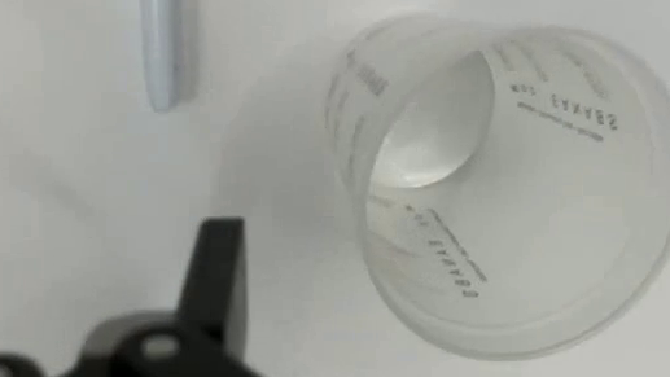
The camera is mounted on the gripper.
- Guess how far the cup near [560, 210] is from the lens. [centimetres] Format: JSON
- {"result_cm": 31.8}
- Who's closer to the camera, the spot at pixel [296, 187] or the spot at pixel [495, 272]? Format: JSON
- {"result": "spot at pixel [495, 272]"}
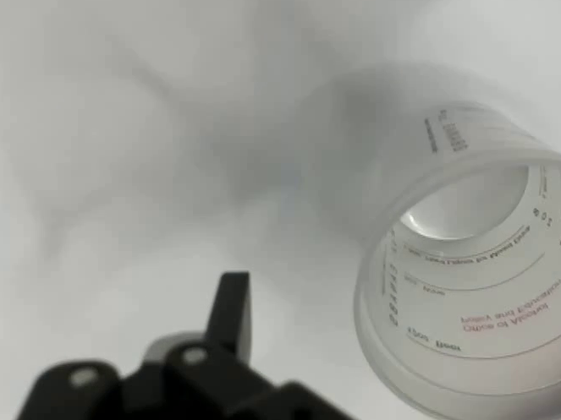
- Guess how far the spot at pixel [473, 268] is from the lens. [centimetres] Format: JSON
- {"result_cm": 27.4}
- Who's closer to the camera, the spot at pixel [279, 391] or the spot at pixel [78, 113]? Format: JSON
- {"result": "spot at pixel [279, 391]"}
